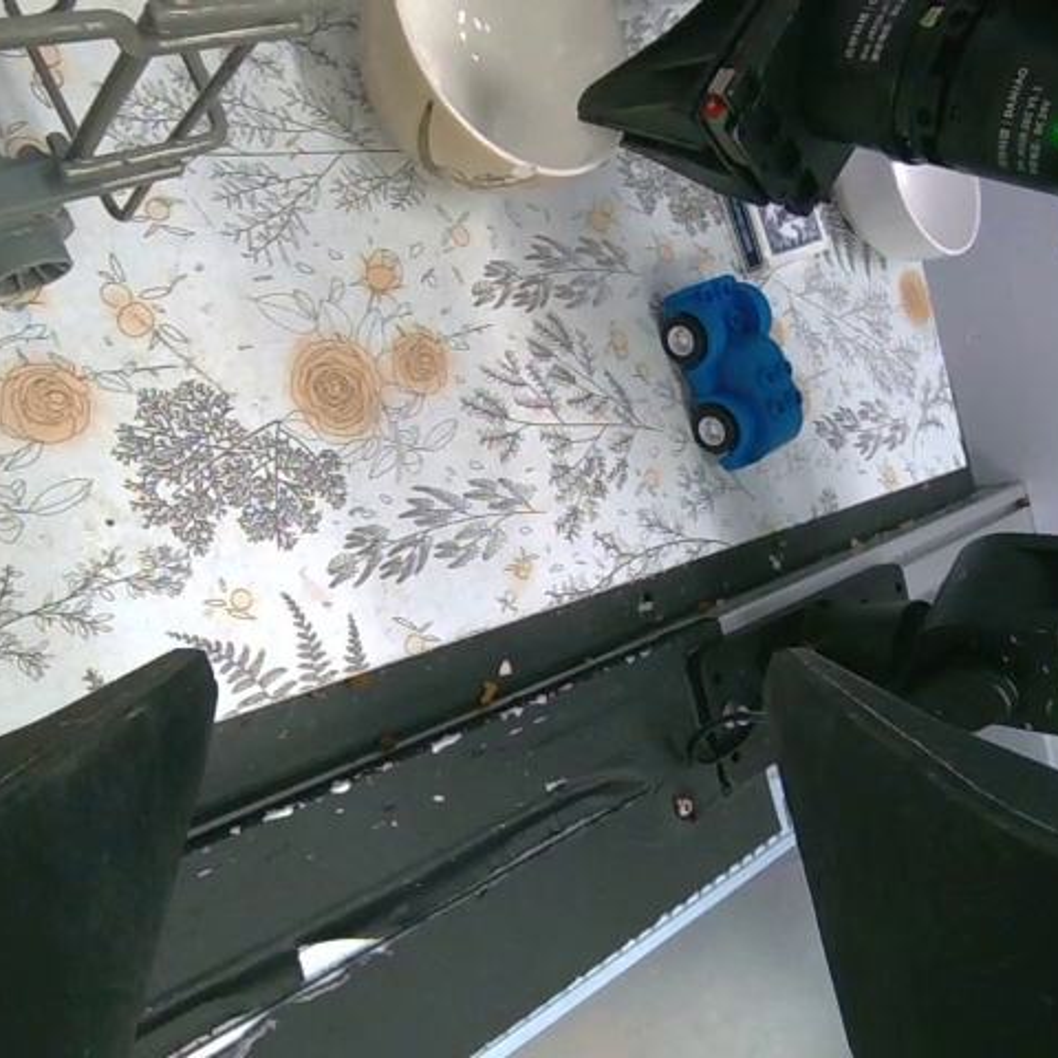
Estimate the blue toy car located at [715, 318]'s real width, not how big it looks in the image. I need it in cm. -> About 5.1 cm
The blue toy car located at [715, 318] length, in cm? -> About 9.4 cm
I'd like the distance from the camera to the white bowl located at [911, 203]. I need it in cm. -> About 61.2 cm
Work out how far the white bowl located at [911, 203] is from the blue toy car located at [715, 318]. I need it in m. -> About 0.242 m
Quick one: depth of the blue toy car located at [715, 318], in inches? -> About 18.4 in
